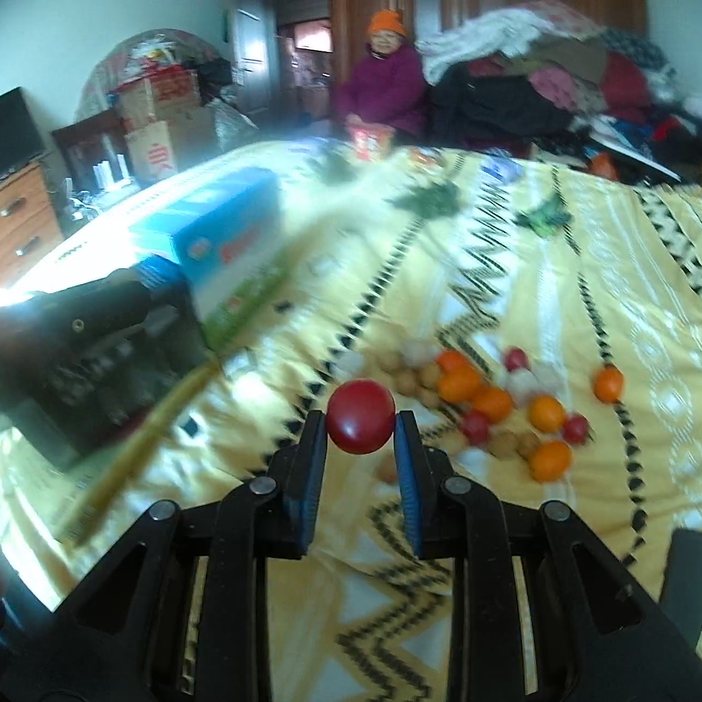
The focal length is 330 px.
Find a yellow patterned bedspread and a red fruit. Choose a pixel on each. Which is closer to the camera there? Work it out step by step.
Yellow patterned bedspread: at (631, 303), depth ≈ 38.8 cm
Red fruit: at (361, 416), depth ≈ 11.2 cm
Compare the depths: 11.2 < 38.8
Closer to the camera: red fruit
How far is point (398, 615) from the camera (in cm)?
16.1
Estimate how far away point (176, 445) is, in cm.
25.8
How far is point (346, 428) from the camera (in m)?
0.111
